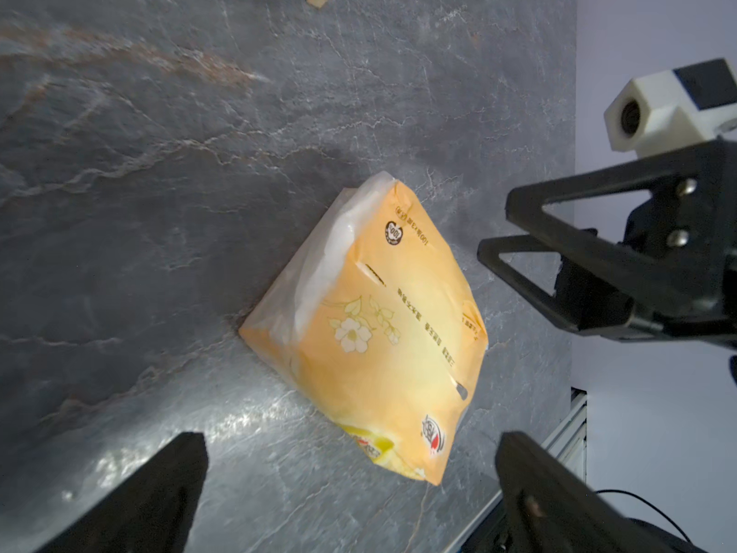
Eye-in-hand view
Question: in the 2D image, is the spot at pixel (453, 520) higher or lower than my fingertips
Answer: lower

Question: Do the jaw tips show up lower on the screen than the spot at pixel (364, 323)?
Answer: yes

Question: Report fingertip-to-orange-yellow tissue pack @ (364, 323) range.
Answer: about 4.6 centimeters

